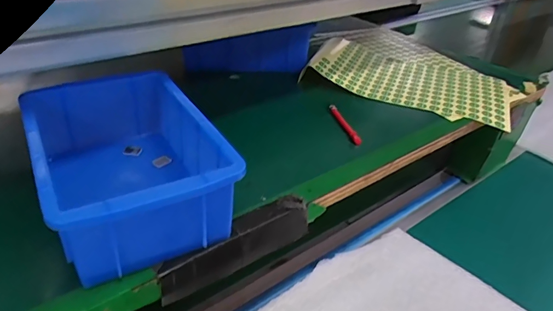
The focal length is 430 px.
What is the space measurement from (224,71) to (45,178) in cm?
26.9

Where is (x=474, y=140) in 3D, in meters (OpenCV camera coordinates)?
(0.212, -0.016, 0.465)

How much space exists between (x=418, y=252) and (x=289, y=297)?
0.434 feet

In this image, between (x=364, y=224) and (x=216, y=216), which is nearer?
(x=216, y=216)

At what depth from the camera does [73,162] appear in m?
0.301

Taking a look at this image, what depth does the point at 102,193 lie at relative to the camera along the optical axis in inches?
11.07

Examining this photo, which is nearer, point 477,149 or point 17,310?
point 17,310

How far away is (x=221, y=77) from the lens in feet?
1.512

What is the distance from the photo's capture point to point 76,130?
307mm

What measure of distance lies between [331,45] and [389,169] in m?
0.224

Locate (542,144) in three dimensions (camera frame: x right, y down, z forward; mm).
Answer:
(364, -15, 593)

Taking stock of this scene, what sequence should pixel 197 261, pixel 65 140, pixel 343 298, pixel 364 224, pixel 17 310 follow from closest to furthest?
pixel 17 310 < pixel 197 261 < pixel 65 140 < pixel 343 298 < pixel 364 224

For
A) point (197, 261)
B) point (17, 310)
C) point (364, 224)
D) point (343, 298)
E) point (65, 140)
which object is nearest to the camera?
point (17, 310)

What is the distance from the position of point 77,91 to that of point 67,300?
0.149 meters

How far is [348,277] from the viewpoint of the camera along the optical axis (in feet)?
1.214

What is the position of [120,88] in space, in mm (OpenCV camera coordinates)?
(-112, -48, 312)

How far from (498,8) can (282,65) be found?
1.233 metres

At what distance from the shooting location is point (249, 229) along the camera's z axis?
0.263 metres

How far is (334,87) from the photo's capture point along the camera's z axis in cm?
43.4

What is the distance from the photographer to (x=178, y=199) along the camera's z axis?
20.9 cm

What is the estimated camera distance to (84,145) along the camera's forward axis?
0.311 metres

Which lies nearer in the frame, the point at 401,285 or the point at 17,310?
the point at 17,310

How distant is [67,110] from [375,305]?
27.4cm
